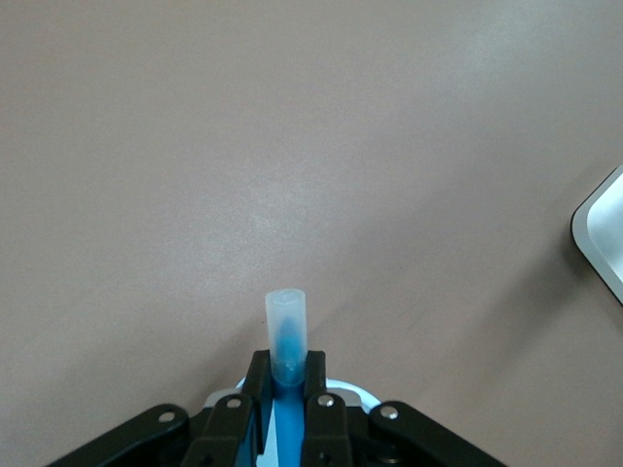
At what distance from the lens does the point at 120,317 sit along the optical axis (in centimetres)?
24.1

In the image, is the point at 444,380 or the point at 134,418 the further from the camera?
the point at 444,380

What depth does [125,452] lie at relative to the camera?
94 millimetres

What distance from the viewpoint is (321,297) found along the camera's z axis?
273 mm

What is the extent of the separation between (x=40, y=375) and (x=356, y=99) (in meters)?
0.291

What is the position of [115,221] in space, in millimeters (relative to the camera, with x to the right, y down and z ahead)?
(-132, -9, 250)

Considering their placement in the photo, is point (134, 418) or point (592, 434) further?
point (592, 434)

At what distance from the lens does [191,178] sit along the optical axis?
265 millimetres

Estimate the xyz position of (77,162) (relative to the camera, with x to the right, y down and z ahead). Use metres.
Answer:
(-0.158, -0.048, 0.250)

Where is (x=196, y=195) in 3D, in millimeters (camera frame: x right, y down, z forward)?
(-83, -28, 264)

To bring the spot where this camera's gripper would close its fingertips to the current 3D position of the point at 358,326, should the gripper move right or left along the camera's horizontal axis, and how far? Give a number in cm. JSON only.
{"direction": "right", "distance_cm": 4.4}

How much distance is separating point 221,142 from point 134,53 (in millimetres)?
90

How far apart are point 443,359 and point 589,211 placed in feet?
0.615

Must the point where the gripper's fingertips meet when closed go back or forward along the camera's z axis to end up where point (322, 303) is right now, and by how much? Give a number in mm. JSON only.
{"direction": "forward", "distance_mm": 108}

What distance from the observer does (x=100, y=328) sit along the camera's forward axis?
23.7cm

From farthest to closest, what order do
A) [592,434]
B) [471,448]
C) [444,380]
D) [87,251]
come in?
[592,434] > [444,380] > [87,251] > [471,448]

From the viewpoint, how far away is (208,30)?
28.6 cm

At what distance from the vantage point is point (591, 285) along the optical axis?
0.329 m

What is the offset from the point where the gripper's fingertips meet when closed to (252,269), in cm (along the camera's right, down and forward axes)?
(-3.2, -3.5, 10.1)

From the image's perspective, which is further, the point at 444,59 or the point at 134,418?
the point at 444,59

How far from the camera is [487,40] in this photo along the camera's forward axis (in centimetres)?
34.6

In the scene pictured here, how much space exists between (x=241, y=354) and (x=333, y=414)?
0.157 meters

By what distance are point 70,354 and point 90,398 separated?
1.16 inches

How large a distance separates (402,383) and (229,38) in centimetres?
29.3

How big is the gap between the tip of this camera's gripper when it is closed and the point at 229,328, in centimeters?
10.3

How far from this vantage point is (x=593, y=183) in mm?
348

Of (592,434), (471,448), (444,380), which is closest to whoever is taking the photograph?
(471,448)
